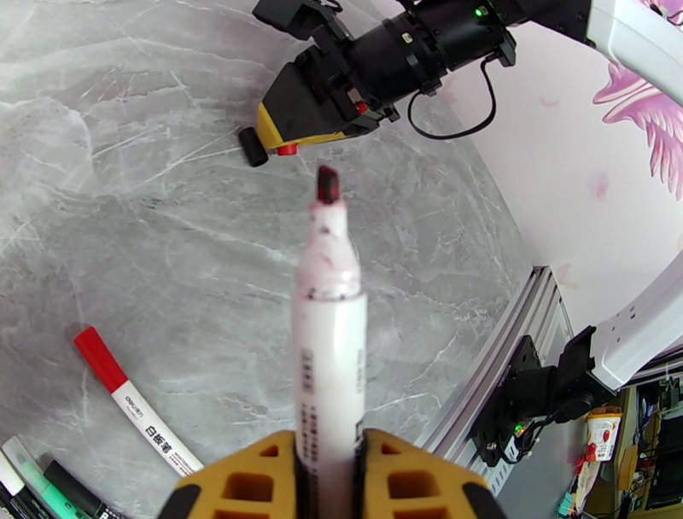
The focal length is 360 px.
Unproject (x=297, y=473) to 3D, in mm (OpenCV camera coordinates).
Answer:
(-8, 45, 70)

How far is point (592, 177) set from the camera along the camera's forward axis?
1.563ft

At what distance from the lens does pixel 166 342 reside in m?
0.202

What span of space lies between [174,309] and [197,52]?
0.240 metres

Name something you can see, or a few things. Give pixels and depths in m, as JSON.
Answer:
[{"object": "slim white plastic pen barrel", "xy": [329, 358], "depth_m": 0.066}]

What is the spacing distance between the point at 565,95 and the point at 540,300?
35.6cm

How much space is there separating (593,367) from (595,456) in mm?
465

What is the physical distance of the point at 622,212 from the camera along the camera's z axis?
1.523 feet

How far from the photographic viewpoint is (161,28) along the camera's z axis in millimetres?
253

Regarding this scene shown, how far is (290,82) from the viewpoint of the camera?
8.72 inches

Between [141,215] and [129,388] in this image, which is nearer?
[129,388]

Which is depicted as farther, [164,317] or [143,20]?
[143,20]

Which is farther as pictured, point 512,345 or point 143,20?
point 512,345

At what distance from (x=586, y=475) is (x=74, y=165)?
944 millimetres

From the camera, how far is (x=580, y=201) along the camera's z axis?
50.8 centimetres

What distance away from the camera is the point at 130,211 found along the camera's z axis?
0.685ft

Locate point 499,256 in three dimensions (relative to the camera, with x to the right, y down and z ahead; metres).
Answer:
(0.236, -0.019, 0.476)

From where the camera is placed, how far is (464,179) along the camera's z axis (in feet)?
1.565
